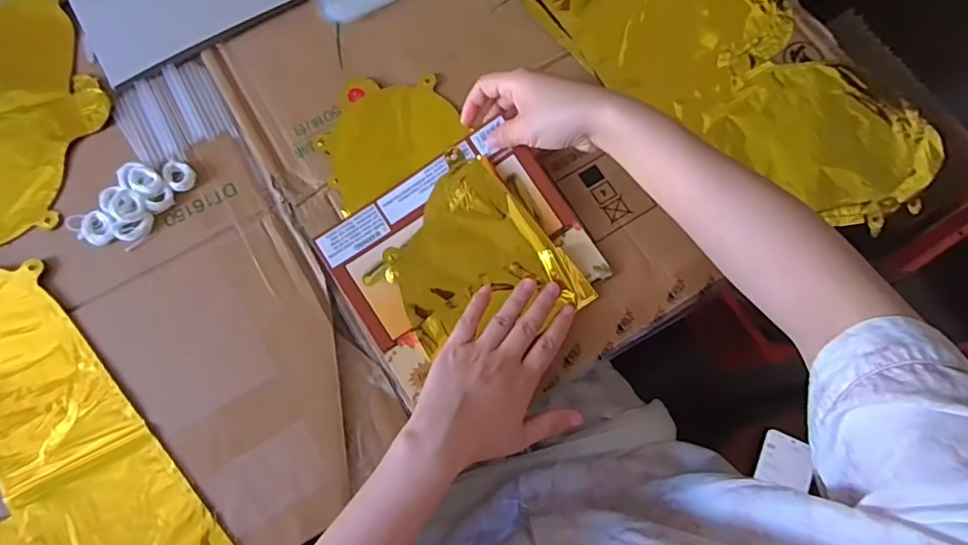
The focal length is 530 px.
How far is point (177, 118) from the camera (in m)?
0.463
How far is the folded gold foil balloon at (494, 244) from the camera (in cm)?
43.2
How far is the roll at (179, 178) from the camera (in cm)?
44.7
